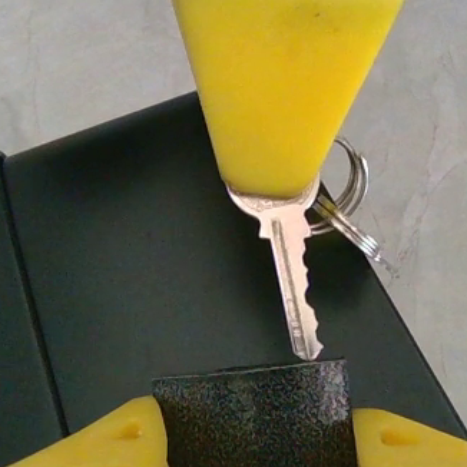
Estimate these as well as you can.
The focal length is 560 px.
In the wrist-mounted camera's picture, how far above or below the tool's aim does the silver key seen at [281, 218] appear? Tell me briefly.
0.03 metres up relative to the gripper axis.
Please estimate how far the silver key seen at [281, 218] lies ahead of the gripper tips along its pointing axis. Tell me briefly.
That'd be 0.02 metres.
